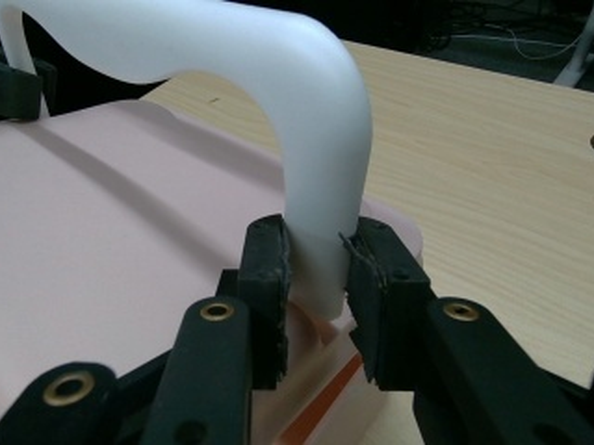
Kindly provide the distance between the spot at pixel <234, 62> and the spot at pixel <103, 52>. Use m. 0.049m
What's the range from the camera to the spot at pixel <262, 132> (m)? 0.479m
In this picture, how far from the camera is the spot at pixel <528, 401> (m)? 0.052m
I need to know which of the spot at pixel <34, 73> and the spot at pixel <234, 62> is farther from the camera. the spot at pixel <34, 73>
Could you work out the distance between the spot at pixel <348, 141> and the spot at pixel <528, 401> (m)? 0.051m
Which is the more faraway one, the spot at pixel <103, 52> or the spot at pixel <348, 141>? the spot at pixel <103, 52>
